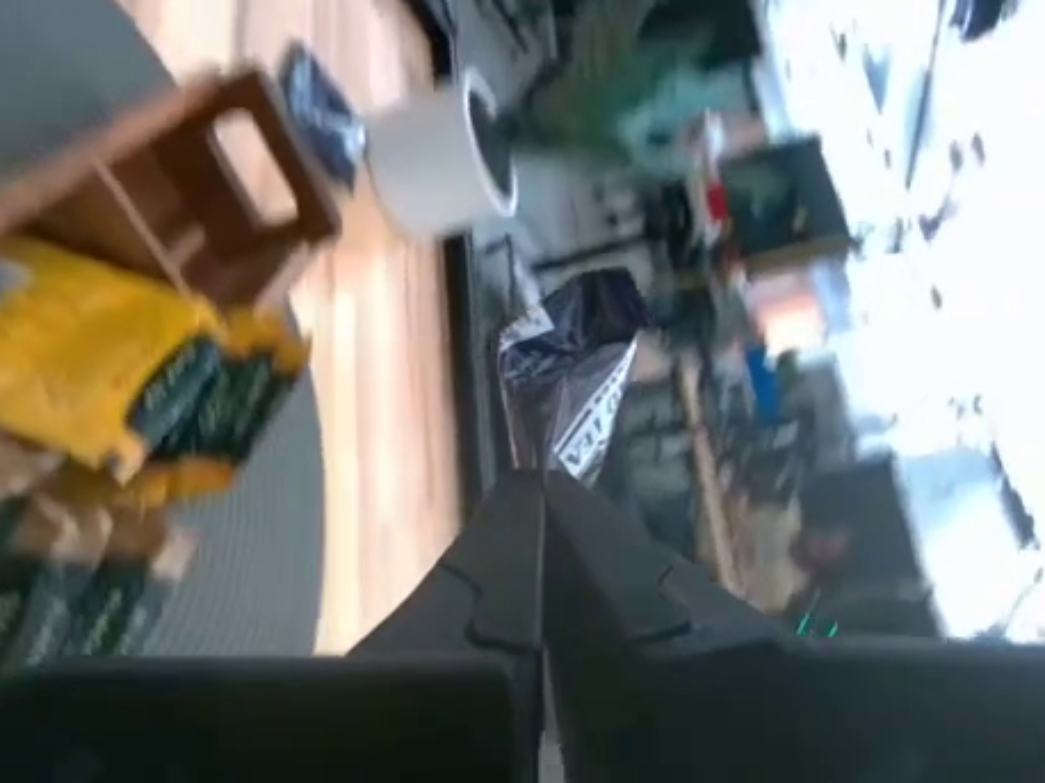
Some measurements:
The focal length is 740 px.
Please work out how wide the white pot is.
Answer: 75 millimeters
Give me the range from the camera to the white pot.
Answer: 482 millimeters
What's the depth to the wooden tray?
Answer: 205 millimeters
